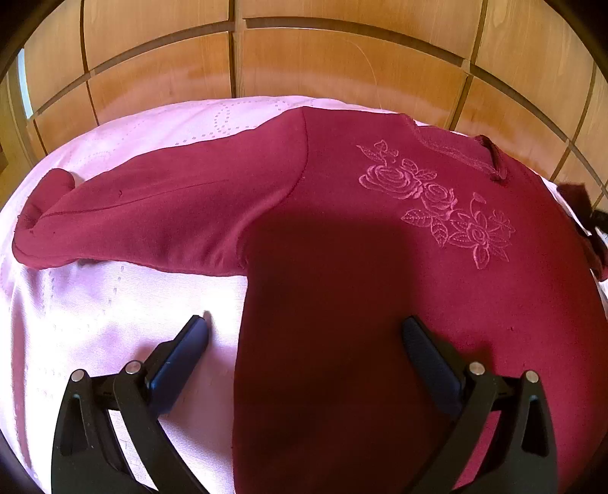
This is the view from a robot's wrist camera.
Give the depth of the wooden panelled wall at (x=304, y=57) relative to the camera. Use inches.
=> 11.0 inches.
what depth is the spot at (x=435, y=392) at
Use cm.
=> 6.4 centimetres.
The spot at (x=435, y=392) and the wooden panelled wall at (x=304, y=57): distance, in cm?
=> 42.2 centimetres.
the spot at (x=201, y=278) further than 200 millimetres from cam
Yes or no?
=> No.
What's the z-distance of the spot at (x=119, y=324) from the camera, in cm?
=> 9.1 centimetres.
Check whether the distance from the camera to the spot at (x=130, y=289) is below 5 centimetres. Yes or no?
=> No.
